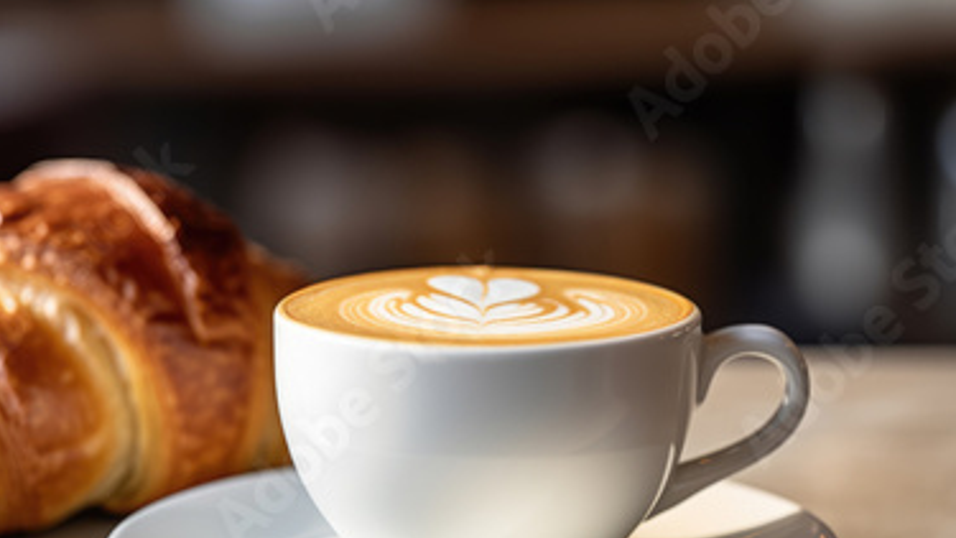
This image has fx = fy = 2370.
How long is the cup rim please?
(a) 9.0 centimeters
(b) 12.9 centimeters
-> (a) 9.0 centimeters
From the image, estimate how long the coffee foam really is.
(a) 9.0 centimeters
(b) 4.3 centimeters
-> (a) 9.0 centimeters
What's the straight distance from the cup rim located at [493, 348] over to the white coffee cup located at [506, 432]?
-> 1.8 centimeters
